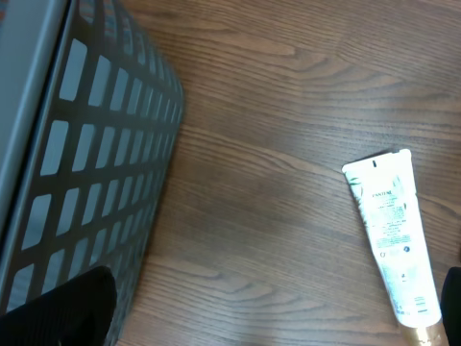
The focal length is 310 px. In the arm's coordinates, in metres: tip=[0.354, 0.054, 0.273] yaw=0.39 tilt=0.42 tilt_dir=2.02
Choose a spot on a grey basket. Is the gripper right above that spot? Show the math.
Grey basket: at (90, 144)
Where the gripper would land: (279, 192)
Error right in the picture ≈ -0.102 m
Error up in the picture ≈ 0.045 m
Picture right, in the arm's axes = (cos(yaw), sin(yaw)) = (cos(0.39), sin(0.39)) = (0.925, 0.380)
Picture up, in the arm's axes = (-sin(yaw), cos(yaw)) = (-0.380, 0.925)
Move = error right × picture right + error up × picture up = -0.102 × (0.925, 0.380) + 0.045 × (-0.380, 0.925) = (-0.111, 0.003) m
Target = tip + move = (0.354, 0.054) + (-0.111, 0.003) = (0.243, 0.057) m
Length of the move = √((-0.111)² + 0.003²) = 0.111 m
Lined up (within 0.02 m)? 0.111 ≥ 0.02, so no
